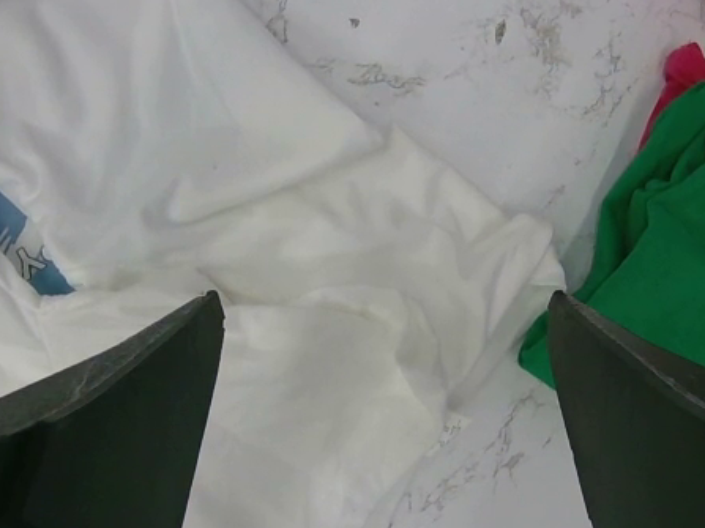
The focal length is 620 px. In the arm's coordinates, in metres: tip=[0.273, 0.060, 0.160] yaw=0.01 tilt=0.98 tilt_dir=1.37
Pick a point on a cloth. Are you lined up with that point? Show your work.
Cloth: at (76, 54)
Going straight down, the gripper lands at: (295, 300)
Gap right in the picture ≈ -0.094 m
Gap up in the picture ≈ 0.105 m
Picture right, in the arm's axes = (cos(yaw), sin(yaw)) = (cos(0.01), sin(0.01)) = (1.000, 0.010)
Picture up, in the arm's axes = (-sin(yaw), cos(yaw)) = (-0.010, 1.000)
Move = gap right × picture right + gap up × picture up = -0.094 × (1.000, 0.010) + 0.105 × (-0.010, 1.000) = (-0.095, 0.104) m
Target = tip + move = (0.273, 0.060) + (-0.095, 0.104) = (0.178, 0.164) m
Length of the move = √((-0.095)² + 0.104²) = 0.141 m
Lined up (within 0.02 m)? 0.141 ≥ 0.02, so no
